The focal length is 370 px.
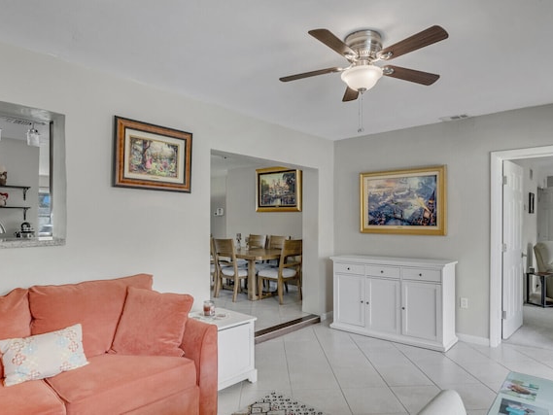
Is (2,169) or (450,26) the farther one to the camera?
(2,169)

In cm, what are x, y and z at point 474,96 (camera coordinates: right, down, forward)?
(174, -97, 321)

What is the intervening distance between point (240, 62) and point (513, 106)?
2.68 meters

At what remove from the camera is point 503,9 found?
1.86 metres

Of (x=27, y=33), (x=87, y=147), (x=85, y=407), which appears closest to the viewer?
(x=85, y=407)

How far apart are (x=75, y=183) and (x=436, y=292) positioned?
3.32m

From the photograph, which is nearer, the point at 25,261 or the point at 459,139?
the point at 25,261

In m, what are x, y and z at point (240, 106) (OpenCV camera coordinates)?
(-0.34, -0.96, 3.53)

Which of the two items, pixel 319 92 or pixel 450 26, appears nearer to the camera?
pixel 450 26

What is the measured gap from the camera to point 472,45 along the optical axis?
225cm

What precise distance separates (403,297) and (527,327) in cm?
173

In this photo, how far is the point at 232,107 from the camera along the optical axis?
3.56 m

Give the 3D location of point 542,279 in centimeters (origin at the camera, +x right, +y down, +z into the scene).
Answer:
(378, 102, 517)

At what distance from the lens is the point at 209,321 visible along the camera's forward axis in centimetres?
285

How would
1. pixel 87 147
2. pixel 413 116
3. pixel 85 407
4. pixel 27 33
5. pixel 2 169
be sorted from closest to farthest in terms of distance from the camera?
1. pixel 85 407
2. pixel 27 33
3. pixel 87 147
4. pixel 413 116
5. pixel 2 169

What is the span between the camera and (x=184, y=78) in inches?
113

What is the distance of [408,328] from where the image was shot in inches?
150

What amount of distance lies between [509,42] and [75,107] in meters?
2.85

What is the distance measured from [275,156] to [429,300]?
2.19 meters

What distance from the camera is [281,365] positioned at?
326 cm

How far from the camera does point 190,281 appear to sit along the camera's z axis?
10.7 ft

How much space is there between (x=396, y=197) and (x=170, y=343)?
10.1 feet

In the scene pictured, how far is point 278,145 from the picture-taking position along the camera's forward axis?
13.7 ft
